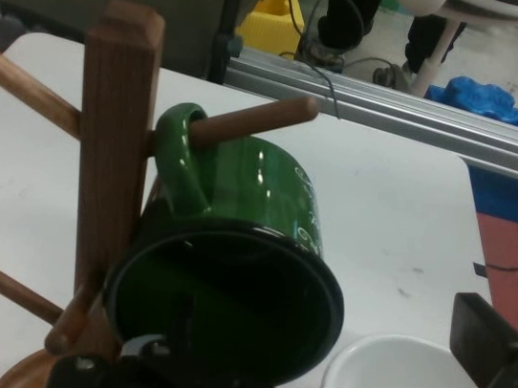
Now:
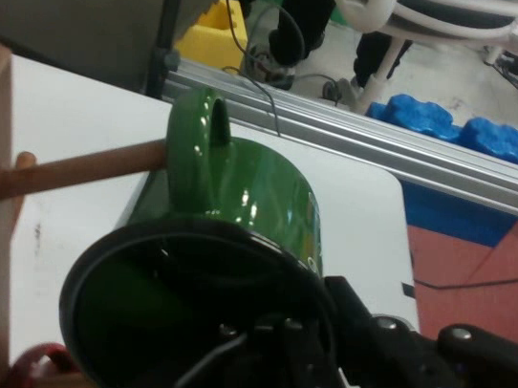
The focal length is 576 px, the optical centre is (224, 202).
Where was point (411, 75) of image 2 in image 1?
[463, 60]
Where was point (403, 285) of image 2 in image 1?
[475, 265]
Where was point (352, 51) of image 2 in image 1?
[402, 36]
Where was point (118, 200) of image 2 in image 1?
hidden
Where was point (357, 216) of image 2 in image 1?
[426, 197]
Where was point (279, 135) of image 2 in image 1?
[339, 119]
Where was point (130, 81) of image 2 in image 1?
[193, 68]
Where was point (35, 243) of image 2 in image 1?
hidden
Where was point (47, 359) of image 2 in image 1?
hidden
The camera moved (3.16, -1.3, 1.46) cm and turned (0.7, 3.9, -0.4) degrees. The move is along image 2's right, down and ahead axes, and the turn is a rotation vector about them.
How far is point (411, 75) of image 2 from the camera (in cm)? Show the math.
Same point in image 1: (463, 60)
Lens distortion: small
With the camera's turn undone = (463, 60) rotated by (-0.7, -3.9, 0.4) degrees = (419, 72)
Shift in x = 419 − 411 = 8 px, too small to triangulate
Estimated depth ≈ 243.9 cm
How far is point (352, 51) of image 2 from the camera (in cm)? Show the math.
Same point in image 1: (402, 36)
Lens distortion: small
With the camera's turn undone = (402, 36) rotated by (-0.7, -3.9, 0.4) degrees = (360, 48)
Shift in x = 360 − 352 = 8 px, too small to triangulate
Estimated depth ≈ 245.5 cm
